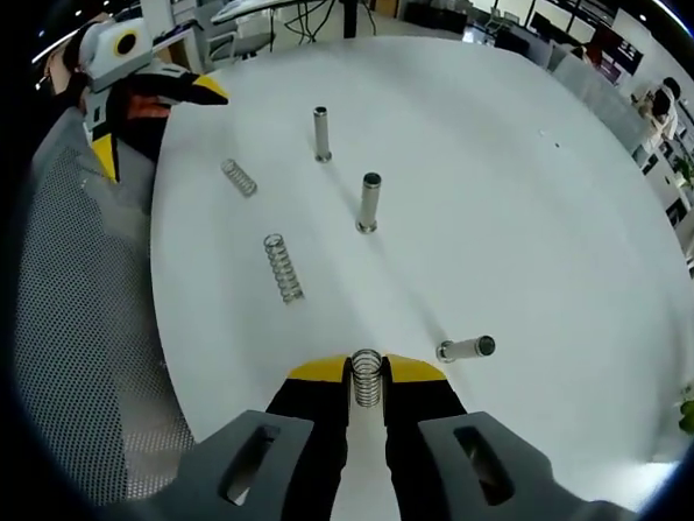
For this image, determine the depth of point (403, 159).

23.3cm.

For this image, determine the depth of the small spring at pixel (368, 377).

11.3cm.

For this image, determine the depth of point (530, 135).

27.5cm.

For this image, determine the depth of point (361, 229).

19.8cm.

